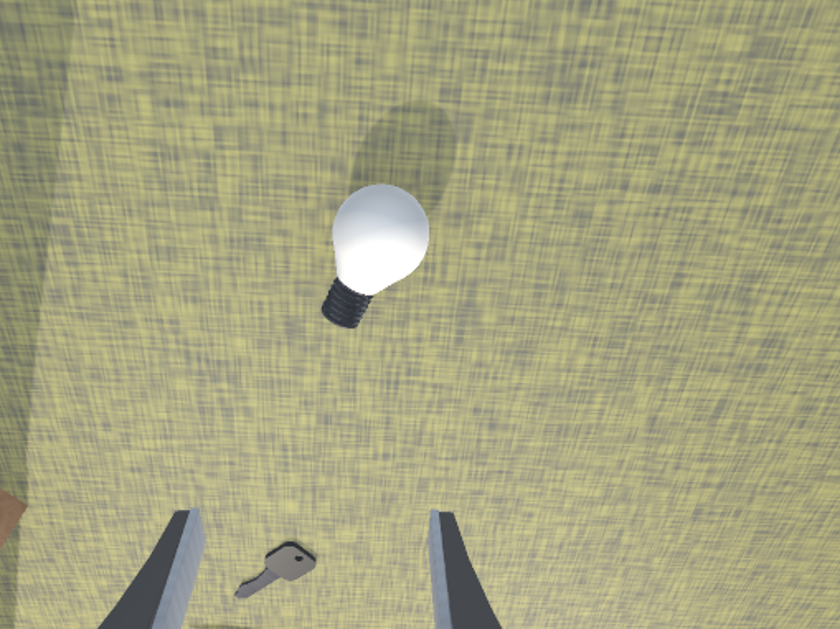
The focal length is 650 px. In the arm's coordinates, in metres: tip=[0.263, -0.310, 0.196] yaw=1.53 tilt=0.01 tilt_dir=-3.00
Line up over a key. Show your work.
Key: at (279, 567)
Going straight down, the gripper lands at: (342, 275)
Error right in the image ≈ -0.034 m
Error up in the image ≈ -0.155 m
Image right, in the arm's axes = (cos(yaw), sin(yaw)) = (cos(1.53), sin(1.53)) = (0.041, 0.999)
Image up, in the arm's axes = (-sin(yaw), cos(yaw)) = (-0.999, 0.041)
Move = error right * image right + error up * image up = -0.034 * (0.041, 0.999) + (-0.155) * (-0.999, 0.041) = (0.153, -0.040) m
Target = tip + move = (0.263, -0.310) + (0.153, -0.040) = (0.416, -0.350) m
Length of the move = sqrt(0.153^2 + (-0.040)^2) = 0.158 m
Already lined up (within 0.02 m)? 0.158 >= 0.02, so no
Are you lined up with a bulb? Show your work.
Bulb: at (373, 248)
Going straight down, the gripper lands at: (342, 275)
Error right in the image ≈ 0.010 m
Error up in the image ≈ 0.012 m
Image right, in the arm's axes = (cos(yaw), sin(yaw)) = (cos(1.53), sin(1.53)) = (0.041, 0.999)
Image up, in the arm's axes = (-sin(yaw), cos(yaw)) = (-0.999, 0.041)
Move = error right * image right + error up * image up = 0.010 * (0.041, 0.999) + 0.012 * (-0.999, 0.041) = (-0.012, 0.010) m
Target = tip + move = (0.263, -0.310) + (-0.012, 0.010) = (0.251, -0.300) m
Length of the move = sqrt((-0.012)^2 + 0.010^2) = 0.016 m
Lined up (within 0.02 m)? 0.016 < 0.02, so yes
